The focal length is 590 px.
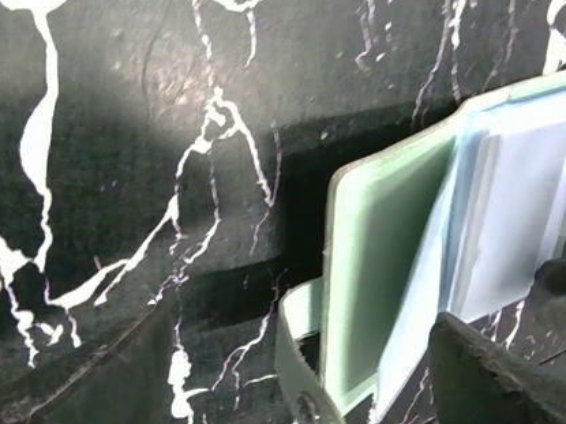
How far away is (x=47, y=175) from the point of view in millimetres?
141

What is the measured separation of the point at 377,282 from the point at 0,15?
134mm

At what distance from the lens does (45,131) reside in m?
0.14

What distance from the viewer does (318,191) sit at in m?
0.19

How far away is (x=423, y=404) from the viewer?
28.8 centimetres

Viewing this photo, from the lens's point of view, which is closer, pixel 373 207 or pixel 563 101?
pixel 373 207

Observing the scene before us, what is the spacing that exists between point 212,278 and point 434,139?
0.09 meters

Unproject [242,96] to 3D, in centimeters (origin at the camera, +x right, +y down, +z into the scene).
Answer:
(-1.1, -3.1, 16.1)

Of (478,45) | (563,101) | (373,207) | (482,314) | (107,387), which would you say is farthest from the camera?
(482,314)

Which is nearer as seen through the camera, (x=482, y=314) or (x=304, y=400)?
(x=304, y=400)

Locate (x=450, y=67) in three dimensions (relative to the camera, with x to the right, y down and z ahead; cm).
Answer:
(5.7, -4.9, 20.1)

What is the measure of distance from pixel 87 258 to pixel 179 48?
0.192ft

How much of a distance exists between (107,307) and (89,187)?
37 mm

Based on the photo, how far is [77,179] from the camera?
145mm

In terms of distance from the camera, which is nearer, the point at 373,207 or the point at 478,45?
the point at 373,207

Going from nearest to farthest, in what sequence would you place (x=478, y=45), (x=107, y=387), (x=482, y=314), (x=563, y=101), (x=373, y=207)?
(x=107, y=387) < (x=373, y=207) < (x=478, y=45) < (x=563, y=101) < (x=482, y=314)

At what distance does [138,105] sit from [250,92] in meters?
0.03

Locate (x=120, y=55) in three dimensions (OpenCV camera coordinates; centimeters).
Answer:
(-3.7, -3.6, 13.9)

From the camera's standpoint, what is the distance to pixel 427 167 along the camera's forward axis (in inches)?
7.67

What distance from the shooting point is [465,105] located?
0.21m

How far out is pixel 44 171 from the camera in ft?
0.46

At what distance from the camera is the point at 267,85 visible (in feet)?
0.54

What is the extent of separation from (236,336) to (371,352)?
52 mm
